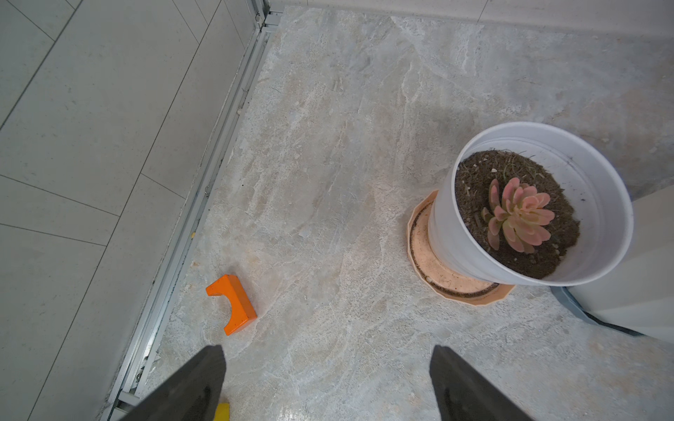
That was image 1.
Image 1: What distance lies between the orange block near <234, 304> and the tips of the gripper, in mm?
209

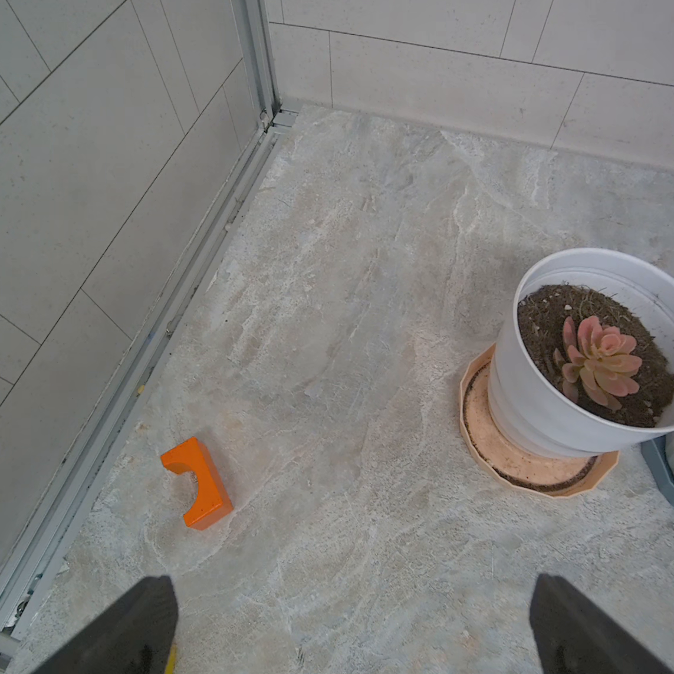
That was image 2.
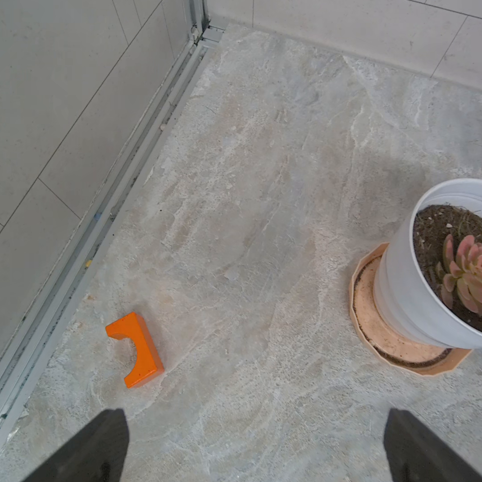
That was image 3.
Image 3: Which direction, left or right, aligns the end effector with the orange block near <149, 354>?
left

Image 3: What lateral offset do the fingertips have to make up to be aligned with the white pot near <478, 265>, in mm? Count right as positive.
180

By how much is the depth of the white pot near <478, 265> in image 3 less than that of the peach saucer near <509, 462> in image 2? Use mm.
91

